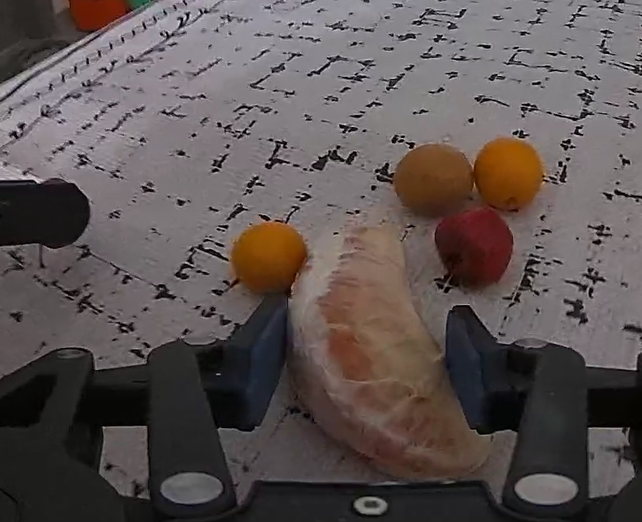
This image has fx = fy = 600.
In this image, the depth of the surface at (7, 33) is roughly 2356 mm.
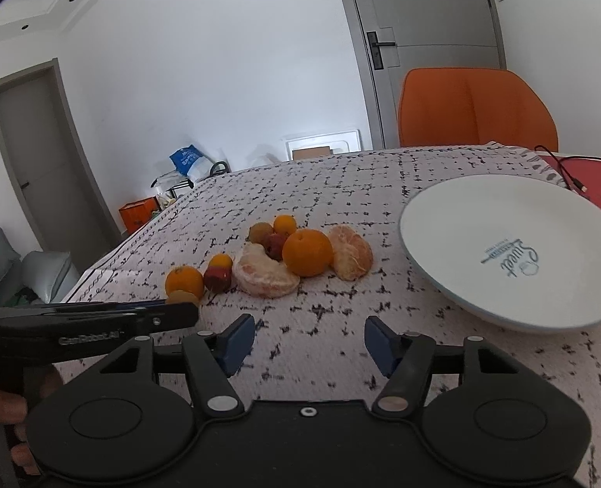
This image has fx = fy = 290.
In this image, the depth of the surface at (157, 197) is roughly 2054 mm.
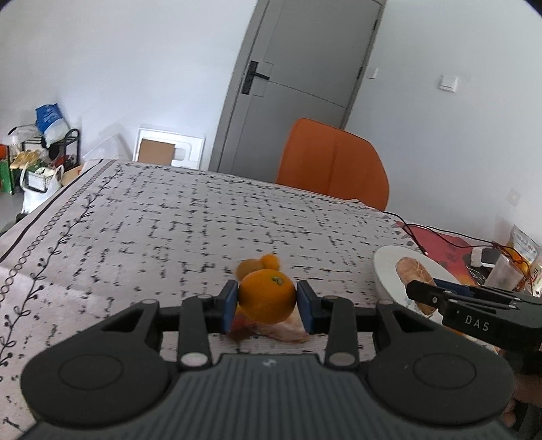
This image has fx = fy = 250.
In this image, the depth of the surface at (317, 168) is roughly 814 mm.
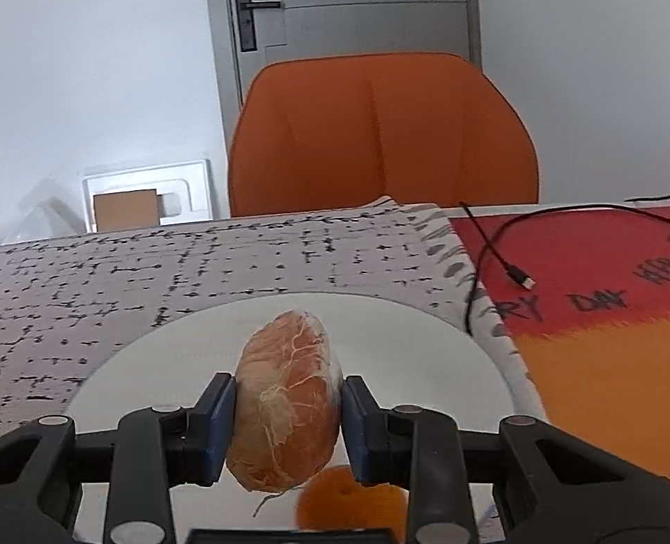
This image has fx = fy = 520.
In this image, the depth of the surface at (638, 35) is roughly 779 mm.
